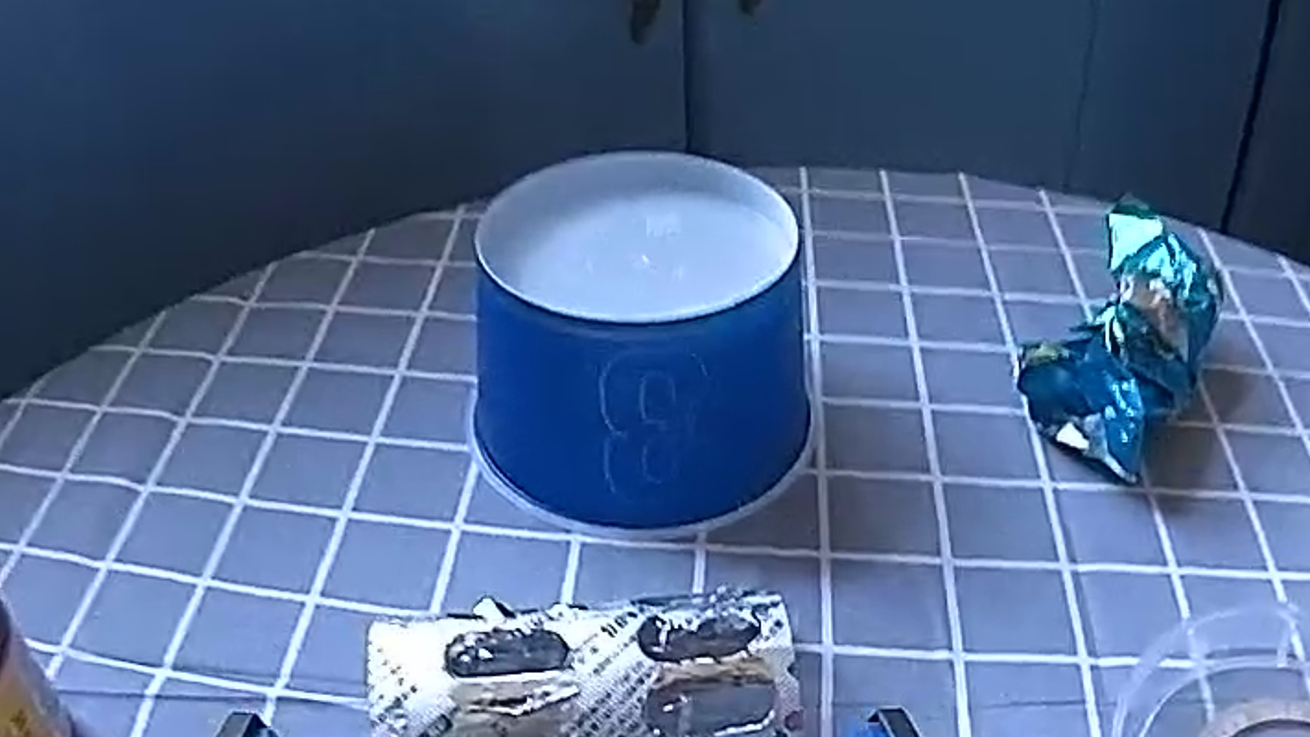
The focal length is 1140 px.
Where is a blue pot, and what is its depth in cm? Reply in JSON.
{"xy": [642, 395], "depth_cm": 23.0}
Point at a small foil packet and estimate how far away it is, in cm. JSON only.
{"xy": [509, 719], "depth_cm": 19.1}
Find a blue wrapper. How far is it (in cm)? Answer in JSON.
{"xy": [1102, 387], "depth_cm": 24.3}
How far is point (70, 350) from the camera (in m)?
0.404
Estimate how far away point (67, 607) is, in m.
0.242
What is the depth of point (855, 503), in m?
0.251
